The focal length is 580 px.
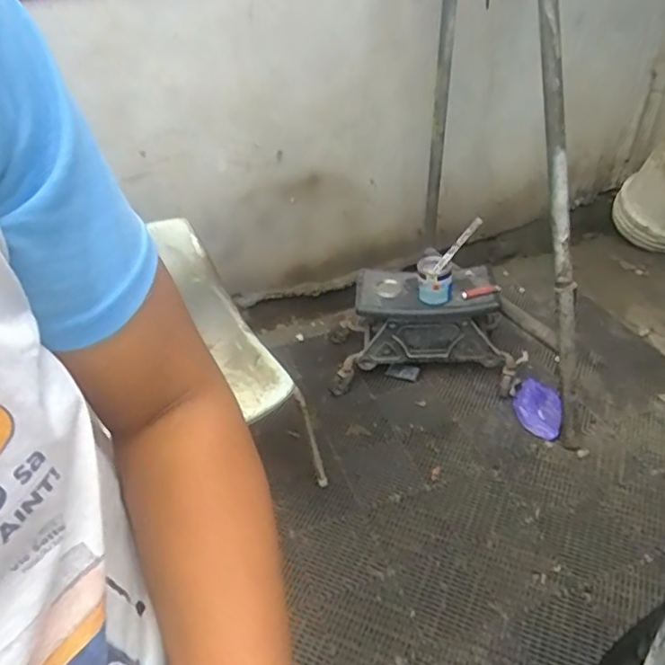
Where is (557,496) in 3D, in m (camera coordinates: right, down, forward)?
(0.617, 0.450, 1.595)

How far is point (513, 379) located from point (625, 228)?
47.59 inches

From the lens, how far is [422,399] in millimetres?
1934

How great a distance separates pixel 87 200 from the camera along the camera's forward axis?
273mm

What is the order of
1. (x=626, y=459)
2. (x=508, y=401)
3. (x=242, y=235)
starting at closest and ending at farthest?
1. (x=626, y=459)
2. (x=508, y=401)
3. (x=242, y=235)

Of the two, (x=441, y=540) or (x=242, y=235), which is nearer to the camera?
(x=441, y=540)

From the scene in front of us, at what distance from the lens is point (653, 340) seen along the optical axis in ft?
6.704

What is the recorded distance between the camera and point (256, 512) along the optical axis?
330mm

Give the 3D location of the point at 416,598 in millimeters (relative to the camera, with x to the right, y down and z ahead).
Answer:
(204, 646, 1409)

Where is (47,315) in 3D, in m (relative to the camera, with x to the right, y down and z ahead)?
(-0.132, -0.008, 0.269)

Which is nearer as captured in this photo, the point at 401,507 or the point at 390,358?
the point at 401,507

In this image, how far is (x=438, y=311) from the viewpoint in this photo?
1.796 m

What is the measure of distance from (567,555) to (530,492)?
0.206 m

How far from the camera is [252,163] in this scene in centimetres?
203.6

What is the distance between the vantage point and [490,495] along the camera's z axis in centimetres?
163.0

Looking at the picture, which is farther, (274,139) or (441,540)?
(274,139)

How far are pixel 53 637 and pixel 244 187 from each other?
6.888ft

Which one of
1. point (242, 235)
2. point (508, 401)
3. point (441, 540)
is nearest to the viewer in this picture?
point (441, 540)

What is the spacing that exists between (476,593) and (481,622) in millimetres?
68

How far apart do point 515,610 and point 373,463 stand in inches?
21.56

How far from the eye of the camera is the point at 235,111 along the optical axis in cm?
199.3

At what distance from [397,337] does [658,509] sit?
864 mm

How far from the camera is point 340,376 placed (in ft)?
6.369
